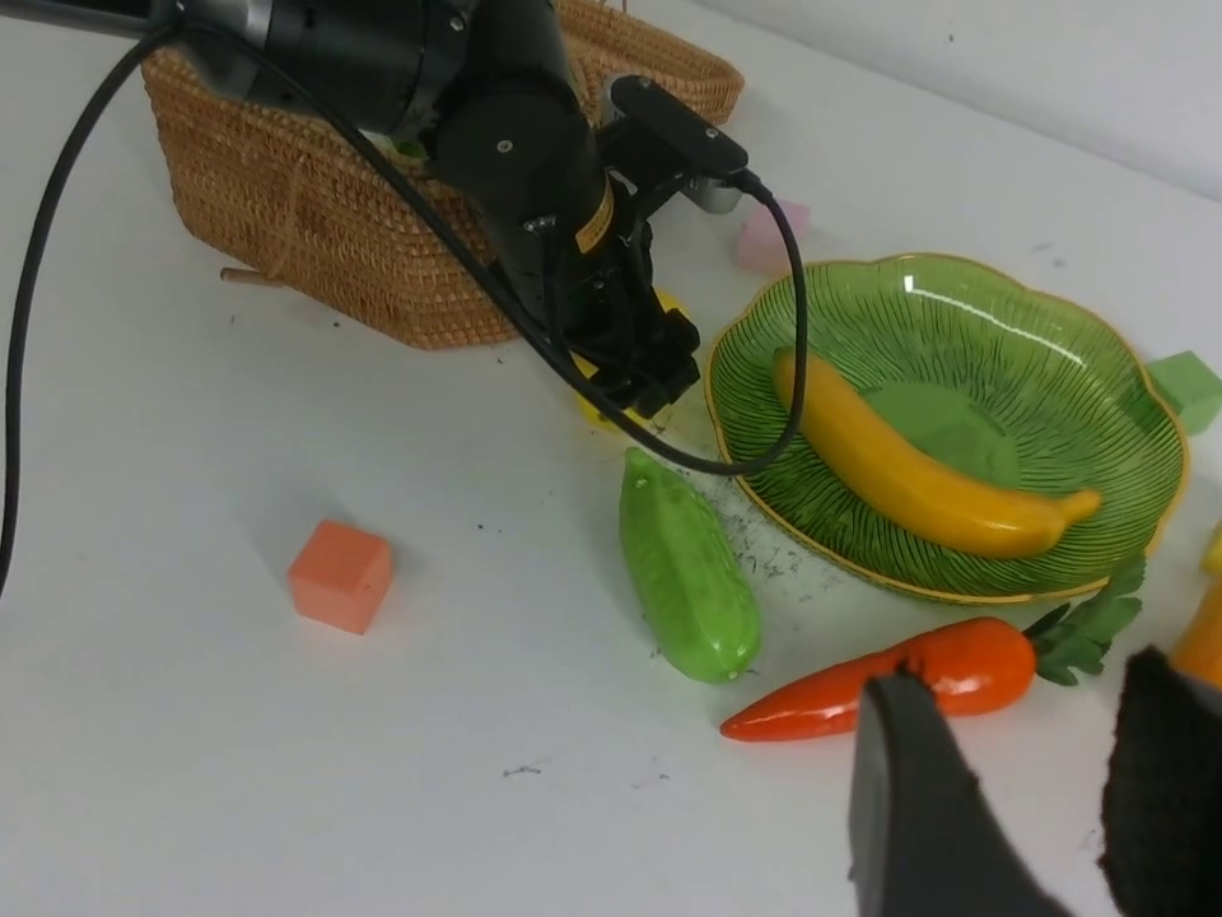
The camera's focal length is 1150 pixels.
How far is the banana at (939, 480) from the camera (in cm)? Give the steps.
True span ≈ 13.8 cm
Edges: (803, 415), (1059, 538)
Span in pixels = sqrt((1059 - 803)^2 + (538 - 415)^2) = 284 px
Depth = focal length * true span / span in pixels = 1150 * 13.8 / 284 = 55.9 cm
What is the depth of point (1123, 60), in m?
0.80
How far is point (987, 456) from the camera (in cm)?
64.6
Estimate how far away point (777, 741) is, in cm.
52.3
